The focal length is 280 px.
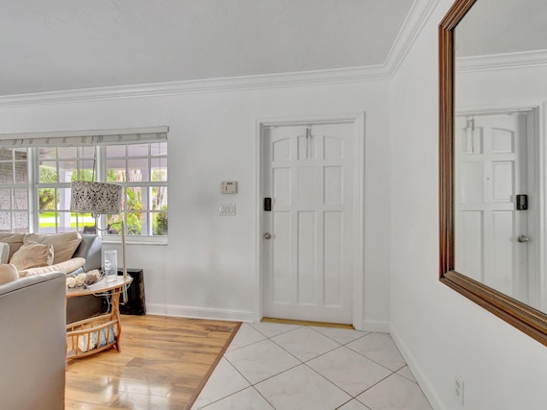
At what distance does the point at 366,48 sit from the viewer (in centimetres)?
210

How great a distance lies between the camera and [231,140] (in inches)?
104

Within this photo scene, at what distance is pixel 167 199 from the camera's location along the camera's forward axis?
9.13 ft

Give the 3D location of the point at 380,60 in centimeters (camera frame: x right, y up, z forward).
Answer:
(87, 118, 227)

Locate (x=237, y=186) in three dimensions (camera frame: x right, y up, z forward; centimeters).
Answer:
(-34, 17, 263)

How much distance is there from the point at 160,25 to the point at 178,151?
1149mm

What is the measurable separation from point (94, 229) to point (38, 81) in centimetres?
154

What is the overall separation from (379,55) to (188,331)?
2.80 meters

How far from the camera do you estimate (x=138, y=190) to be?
9.84 feet

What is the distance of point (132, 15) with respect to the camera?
171 centimetres

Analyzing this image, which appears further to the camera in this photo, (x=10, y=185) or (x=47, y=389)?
(x=10, y=185)

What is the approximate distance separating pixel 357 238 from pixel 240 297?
1.22 meters

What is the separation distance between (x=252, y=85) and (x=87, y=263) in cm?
225

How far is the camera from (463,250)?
4.07ft

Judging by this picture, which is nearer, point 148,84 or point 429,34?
point 429,34

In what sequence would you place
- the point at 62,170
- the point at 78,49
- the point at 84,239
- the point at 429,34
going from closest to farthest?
the point at 429,34
the point at 78,49
the point at 84,239
the point at 62,170

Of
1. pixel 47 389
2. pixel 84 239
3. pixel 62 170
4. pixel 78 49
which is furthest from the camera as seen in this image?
pixel 62 170

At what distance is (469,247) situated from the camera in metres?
1.20

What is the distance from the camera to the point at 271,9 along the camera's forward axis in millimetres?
1661

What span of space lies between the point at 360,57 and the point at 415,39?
1.67ft

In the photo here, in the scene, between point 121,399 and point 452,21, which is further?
point 121,399

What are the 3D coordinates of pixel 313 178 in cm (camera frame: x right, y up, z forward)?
(37, 25, 259)

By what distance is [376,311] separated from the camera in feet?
8.07
